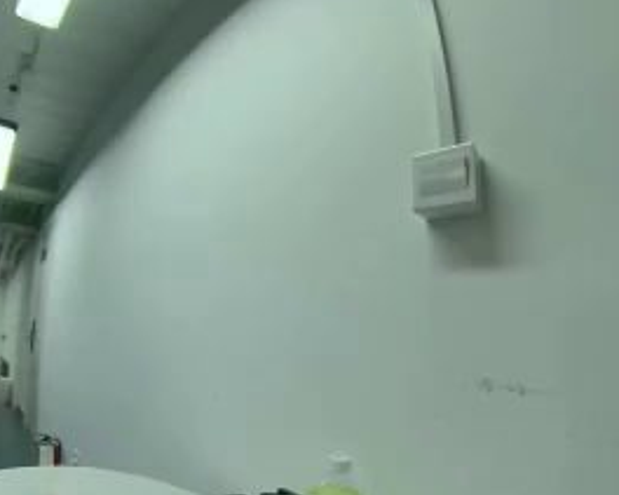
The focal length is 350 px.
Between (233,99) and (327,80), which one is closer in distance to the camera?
(327,80)

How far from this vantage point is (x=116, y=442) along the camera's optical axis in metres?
1.079

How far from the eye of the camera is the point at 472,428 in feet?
1.348

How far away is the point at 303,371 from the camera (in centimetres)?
61.2

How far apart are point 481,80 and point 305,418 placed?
626 mm

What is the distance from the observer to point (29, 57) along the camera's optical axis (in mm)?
1691

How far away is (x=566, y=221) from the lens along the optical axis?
414 millimetres

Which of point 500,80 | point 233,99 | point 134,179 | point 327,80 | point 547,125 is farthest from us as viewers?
point 134,179

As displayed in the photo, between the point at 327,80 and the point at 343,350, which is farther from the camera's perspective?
the point at 327,80

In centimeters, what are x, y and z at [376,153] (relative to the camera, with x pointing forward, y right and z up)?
(63.5, 11.7, 16.5)

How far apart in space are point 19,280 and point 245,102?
4.372 metres

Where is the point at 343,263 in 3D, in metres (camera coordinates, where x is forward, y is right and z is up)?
(0.621, 0.059, -0.028)

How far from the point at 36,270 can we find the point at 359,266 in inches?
150.96

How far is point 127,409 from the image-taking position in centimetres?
106.0

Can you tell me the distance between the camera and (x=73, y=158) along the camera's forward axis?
9.029 feet

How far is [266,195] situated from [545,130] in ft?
1.793

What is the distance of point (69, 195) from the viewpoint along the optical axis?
2.536 meters

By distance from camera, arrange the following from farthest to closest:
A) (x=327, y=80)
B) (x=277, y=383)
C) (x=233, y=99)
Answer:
(x=233, y=99)
(x=327, y=80)
(x=277, y=383)

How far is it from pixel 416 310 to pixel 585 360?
23.1 centimetres

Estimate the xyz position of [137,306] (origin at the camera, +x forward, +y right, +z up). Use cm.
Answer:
(116.1, -61.1, -19.4)

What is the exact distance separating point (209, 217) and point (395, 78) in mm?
566

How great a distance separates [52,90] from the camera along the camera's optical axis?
1994mm

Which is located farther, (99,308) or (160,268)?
(99,308)
